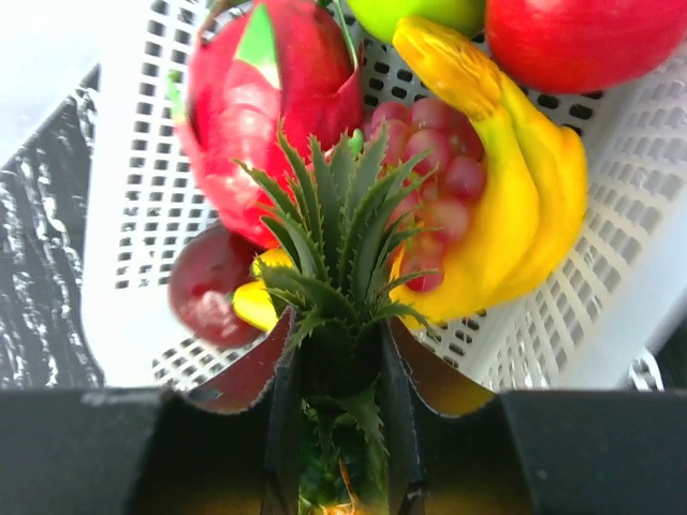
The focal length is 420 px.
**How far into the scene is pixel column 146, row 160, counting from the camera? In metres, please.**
0.241 metres

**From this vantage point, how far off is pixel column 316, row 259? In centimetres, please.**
11.7 centimetres

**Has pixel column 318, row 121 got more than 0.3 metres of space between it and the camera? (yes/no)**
No

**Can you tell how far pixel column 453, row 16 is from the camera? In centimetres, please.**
16.2 centimetres

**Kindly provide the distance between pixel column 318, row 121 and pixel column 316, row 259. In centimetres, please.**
9.5 centimetres

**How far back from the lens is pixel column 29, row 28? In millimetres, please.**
335 millimetres

